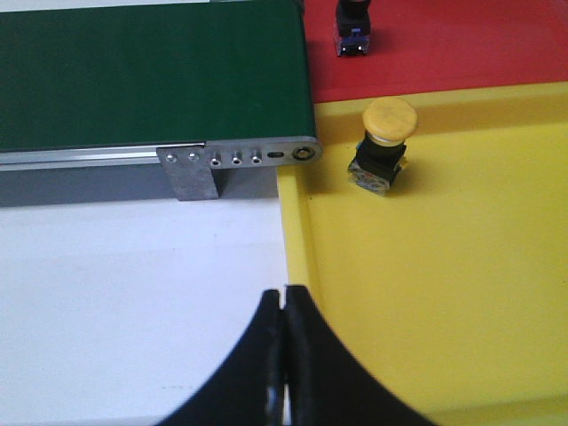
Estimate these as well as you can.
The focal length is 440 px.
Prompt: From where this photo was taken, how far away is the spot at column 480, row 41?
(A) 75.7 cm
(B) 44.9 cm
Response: (B)

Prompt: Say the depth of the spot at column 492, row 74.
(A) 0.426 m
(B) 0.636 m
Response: (A)

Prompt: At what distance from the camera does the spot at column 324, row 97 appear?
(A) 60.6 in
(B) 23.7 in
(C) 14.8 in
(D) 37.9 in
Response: (C)

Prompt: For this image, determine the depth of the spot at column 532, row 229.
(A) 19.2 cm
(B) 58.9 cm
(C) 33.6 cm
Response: (C)

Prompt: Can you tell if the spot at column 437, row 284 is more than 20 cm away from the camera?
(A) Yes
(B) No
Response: (A)

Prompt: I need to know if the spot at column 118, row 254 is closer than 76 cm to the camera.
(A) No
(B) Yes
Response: (B)

